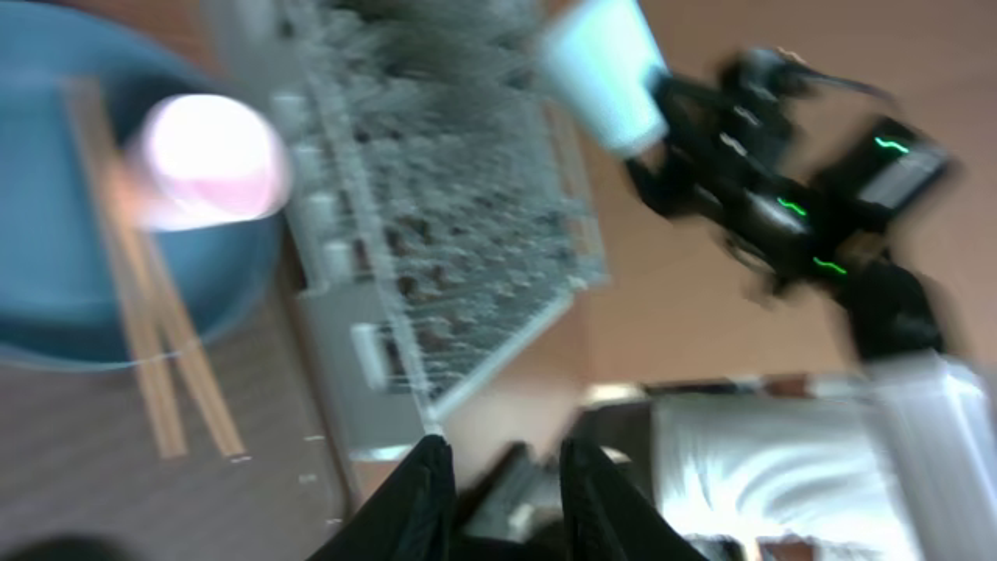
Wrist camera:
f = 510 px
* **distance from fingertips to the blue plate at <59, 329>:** 31.7 centimeters.
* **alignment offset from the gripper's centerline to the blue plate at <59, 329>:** Left by 25.3 centimeters, down by 7.9 centimeters.
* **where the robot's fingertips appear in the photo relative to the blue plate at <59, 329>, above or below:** Below.
